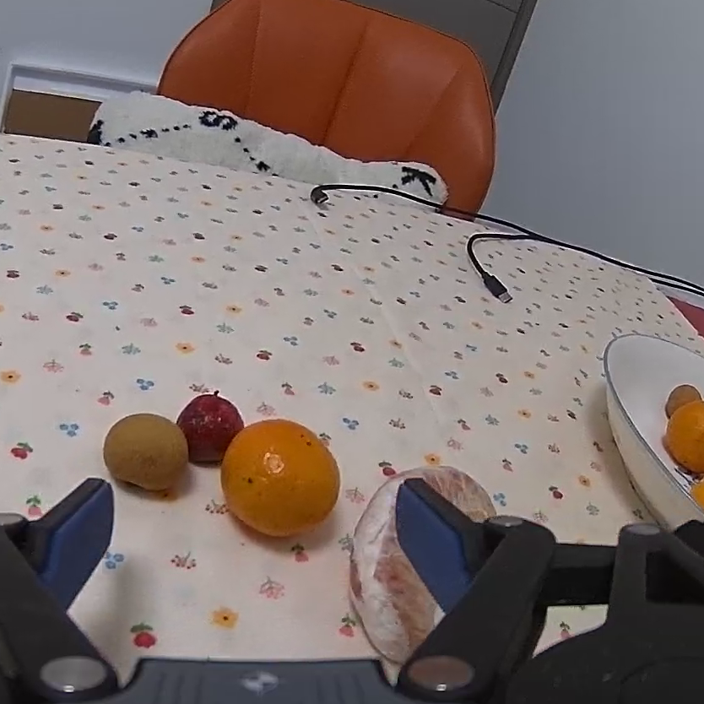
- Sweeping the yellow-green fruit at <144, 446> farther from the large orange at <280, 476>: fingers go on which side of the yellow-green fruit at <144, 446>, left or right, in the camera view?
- right
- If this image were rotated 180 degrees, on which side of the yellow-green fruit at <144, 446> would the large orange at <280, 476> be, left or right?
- left
